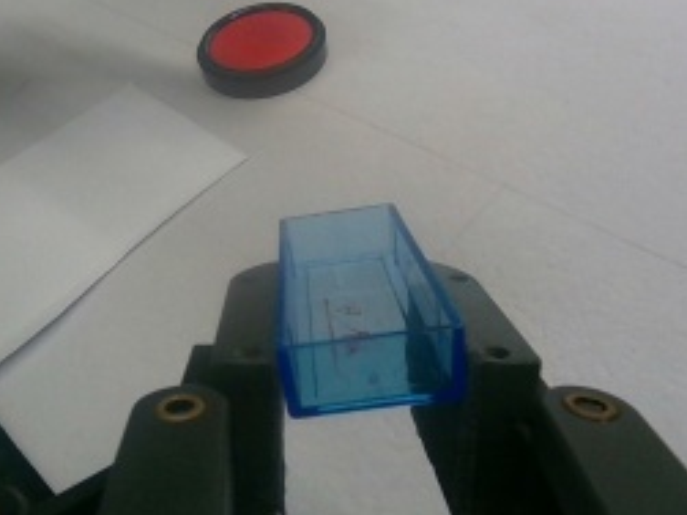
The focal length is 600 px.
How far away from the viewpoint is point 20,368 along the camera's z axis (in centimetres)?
21.4

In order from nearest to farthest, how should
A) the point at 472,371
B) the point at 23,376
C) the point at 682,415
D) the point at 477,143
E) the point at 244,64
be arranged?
the point at 472,371 < the point at 682,415 < the point at 23,376 < the point at 477,143 < the point at 244,64

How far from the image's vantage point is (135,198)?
0.872 ft

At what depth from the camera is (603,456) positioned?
0.211ft

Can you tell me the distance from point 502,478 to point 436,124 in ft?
0.717

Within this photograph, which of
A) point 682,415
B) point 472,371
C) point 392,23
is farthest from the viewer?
point 392,23

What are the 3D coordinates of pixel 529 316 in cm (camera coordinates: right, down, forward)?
(6.4, 2.1, 21.1)

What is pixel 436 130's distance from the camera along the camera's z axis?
275 millimetres

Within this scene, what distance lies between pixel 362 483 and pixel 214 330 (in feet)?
0.257

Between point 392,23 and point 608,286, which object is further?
point 392,23

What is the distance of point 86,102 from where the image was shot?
0.315m

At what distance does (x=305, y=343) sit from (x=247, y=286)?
28mm

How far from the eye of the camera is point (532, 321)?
8.25 inches

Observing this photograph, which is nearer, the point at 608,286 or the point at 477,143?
the point at 608,286

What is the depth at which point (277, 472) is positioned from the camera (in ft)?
0.258

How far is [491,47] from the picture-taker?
0.309 metres

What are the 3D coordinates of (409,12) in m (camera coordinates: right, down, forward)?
(0.036, -0.136, 0.338)

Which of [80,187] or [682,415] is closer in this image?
[682,415]

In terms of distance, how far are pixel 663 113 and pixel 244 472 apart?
25.9cm

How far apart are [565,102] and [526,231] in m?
0.080

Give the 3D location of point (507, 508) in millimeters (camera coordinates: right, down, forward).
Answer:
(22, 33, 80)

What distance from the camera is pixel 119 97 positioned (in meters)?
0.316

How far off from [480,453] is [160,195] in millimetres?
219
